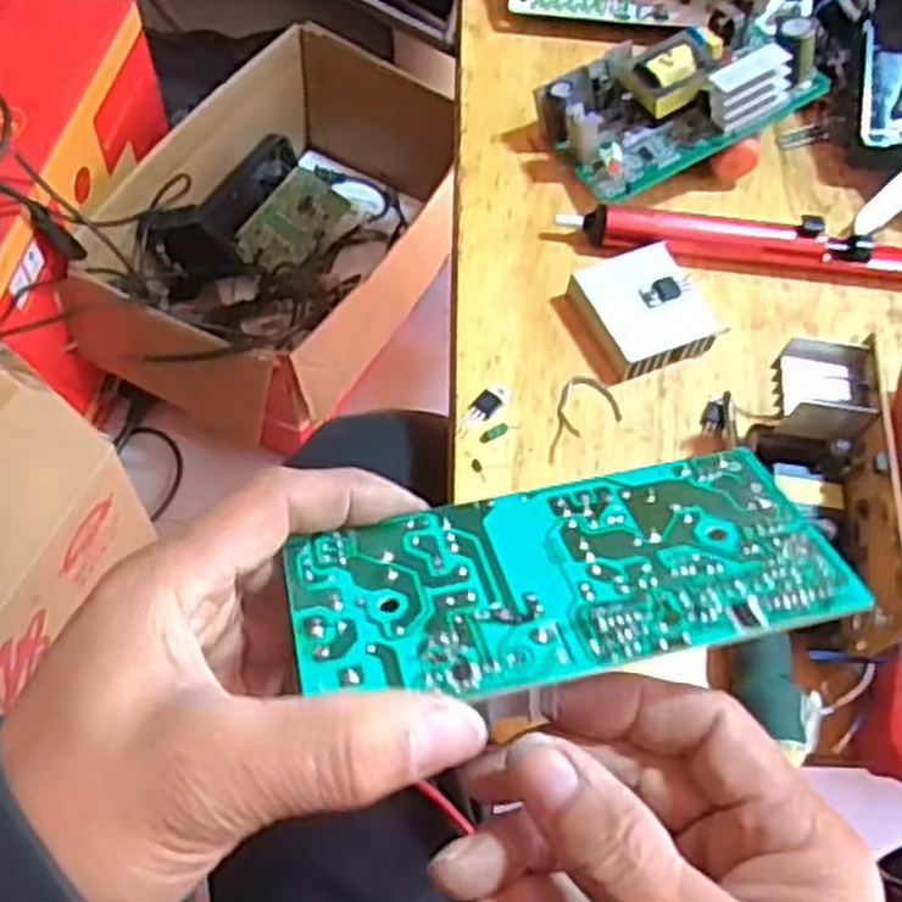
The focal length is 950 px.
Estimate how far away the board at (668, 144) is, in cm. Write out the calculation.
Opposite edges: (554, 150), (815, 21)
True span ≈ 14.1 cm
Apparent span = √((815 - 554)² + (150 - 21)²) = 291 px
Distance = focal length × true span / apparent span = 950 × 14.1 / 291 = 46.0 cm
